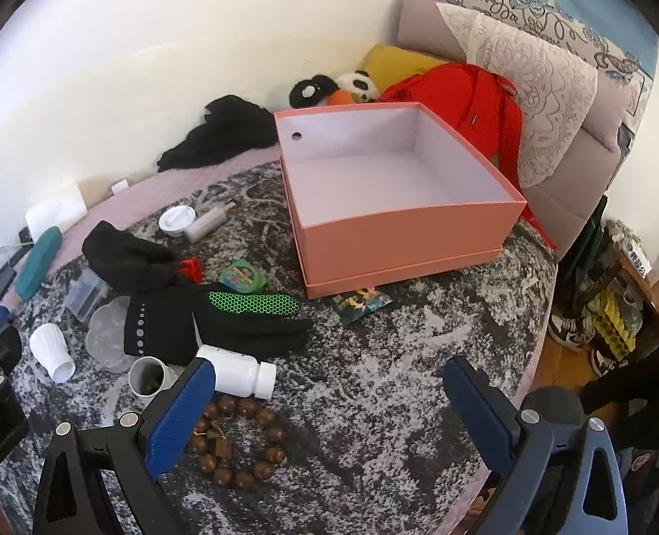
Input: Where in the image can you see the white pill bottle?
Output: (x=241, y=372)
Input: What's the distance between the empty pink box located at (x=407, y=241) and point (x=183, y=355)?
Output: Estimated: 29.0 centimeters.
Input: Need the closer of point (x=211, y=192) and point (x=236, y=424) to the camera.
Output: Pretty sure it's point (x=236, y=424).
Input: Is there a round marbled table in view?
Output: yes
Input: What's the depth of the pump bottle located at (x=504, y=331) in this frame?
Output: I'd need a view that shows the pump bottle, and this one doesn't.
